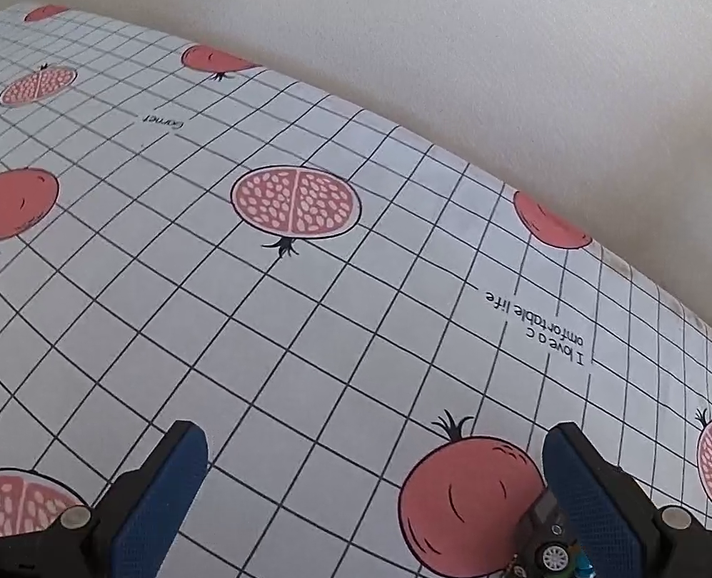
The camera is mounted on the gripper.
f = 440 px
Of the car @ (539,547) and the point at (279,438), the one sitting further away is the point at (279,438).
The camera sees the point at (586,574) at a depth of 124mm.
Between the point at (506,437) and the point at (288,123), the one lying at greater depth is the point at (288,123).
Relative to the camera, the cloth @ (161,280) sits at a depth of 190mm.
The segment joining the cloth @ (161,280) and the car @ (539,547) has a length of 194mm.
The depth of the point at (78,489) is 127mm.
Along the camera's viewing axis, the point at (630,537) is 59mm out.
